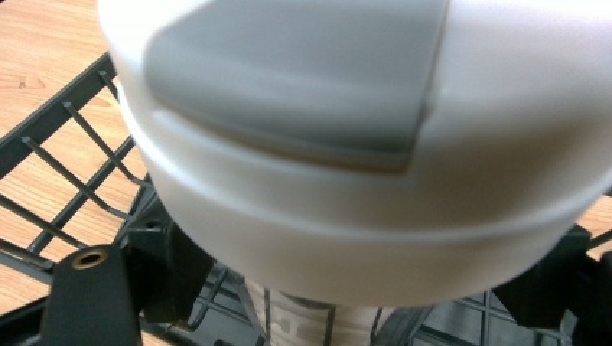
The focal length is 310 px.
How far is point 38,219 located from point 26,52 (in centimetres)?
28.3

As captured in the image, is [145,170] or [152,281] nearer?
[152,281]

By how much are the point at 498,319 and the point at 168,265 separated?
15.5cm

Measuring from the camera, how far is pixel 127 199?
0.210m

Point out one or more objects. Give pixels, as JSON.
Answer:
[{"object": "grey-topped cap", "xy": [345, 144]}]

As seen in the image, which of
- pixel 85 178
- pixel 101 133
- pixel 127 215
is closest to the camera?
pixel 127 215

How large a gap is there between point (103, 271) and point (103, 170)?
0.106 m

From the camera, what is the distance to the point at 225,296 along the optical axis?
16.3 centimetres

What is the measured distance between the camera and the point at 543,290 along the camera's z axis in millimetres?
69

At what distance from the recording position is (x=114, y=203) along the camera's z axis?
20.8 centimetres

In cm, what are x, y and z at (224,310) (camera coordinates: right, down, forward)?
(-4.1, 7.0, 15.8)

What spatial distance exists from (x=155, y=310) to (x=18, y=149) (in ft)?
0.283

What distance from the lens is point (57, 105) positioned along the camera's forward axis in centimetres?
11.8

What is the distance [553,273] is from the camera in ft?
0.221

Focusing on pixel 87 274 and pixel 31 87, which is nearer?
pixel 87 274

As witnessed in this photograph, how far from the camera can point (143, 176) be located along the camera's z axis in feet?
0.720

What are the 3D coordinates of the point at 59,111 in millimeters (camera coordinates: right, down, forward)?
(-94, -23, 119)

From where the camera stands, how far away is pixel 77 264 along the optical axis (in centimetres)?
6.2
